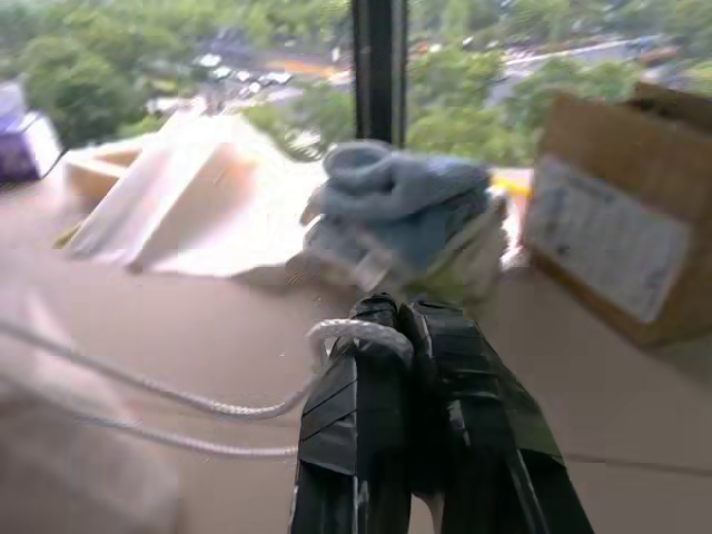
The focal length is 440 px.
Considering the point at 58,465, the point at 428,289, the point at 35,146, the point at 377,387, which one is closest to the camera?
the point at 377,387

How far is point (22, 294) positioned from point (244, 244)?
0.183 metres

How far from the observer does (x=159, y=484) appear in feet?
0.752

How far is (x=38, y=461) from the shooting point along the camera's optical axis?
24.1 cm

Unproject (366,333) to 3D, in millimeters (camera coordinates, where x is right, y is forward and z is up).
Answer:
(3, 71, -10)

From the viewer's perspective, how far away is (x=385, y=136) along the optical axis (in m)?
0.588

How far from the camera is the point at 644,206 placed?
26.7 centimetres

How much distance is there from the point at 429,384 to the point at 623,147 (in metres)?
0.276

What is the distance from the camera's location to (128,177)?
412 millimetres

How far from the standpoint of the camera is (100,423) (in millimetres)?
258

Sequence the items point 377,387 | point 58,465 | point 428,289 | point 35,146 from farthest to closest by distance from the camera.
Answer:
point 35,146, point 428,289, point 58,465, point 377,387

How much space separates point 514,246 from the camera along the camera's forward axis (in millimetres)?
379

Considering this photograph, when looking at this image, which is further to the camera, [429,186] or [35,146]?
[35,146]

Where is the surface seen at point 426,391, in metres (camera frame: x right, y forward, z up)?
(0.011, 0.065, -0.018)

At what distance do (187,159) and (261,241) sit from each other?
0.117 metres

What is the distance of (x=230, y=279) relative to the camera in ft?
1.182

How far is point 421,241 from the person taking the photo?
30.6 cm

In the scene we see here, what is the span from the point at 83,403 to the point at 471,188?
29.4 cm

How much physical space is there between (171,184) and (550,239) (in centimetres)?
33.3

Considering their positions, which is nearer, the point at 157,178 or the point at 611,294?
the point at 611,294

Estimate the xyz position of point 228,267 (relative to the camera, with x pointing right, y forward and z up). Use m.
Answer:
(-0.102, 0.369, 0.002)

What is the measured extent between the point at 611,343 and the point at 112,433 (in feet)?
1.049
